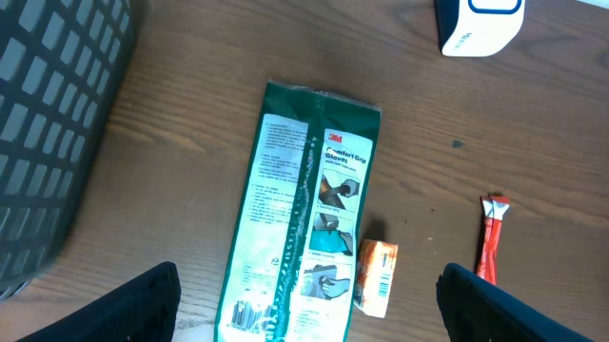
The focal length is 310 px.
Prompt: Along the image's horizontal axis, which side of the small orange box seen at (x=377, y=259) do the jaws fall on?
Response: left

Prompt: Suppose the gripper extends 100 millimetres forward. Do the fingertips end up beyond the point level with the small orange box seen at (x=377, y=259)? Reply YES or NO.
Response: NO

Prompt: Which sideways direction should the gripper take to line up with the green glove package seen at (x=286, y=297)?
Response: left

